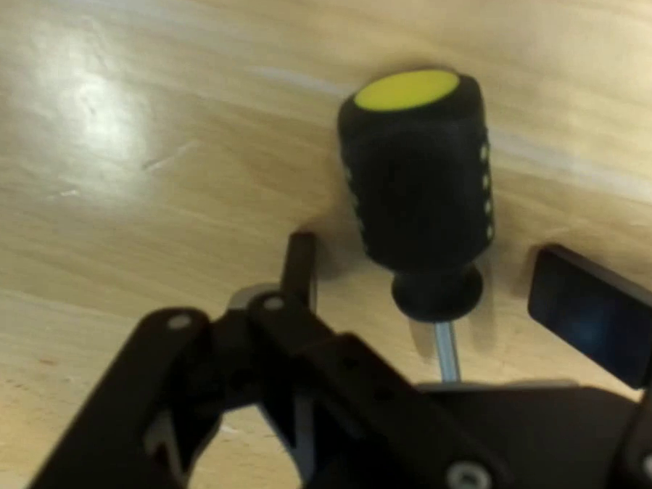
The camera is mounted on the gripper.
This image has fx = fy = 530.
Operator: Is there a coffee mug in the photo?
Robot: No, there isn't.
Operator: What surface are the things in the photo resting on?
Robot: They are on a light-colored wooden surface.
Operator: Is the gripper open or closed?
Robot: The gripper looks open, with its fingers apart.
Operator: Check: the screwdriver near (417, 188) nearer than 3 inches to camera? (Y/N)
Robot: N.
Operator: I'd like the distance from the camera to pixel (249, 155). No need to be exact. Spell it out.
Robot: Six inches.
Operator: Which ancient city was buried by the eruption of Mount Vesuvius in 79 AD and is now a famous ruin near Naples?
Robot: Pompeii
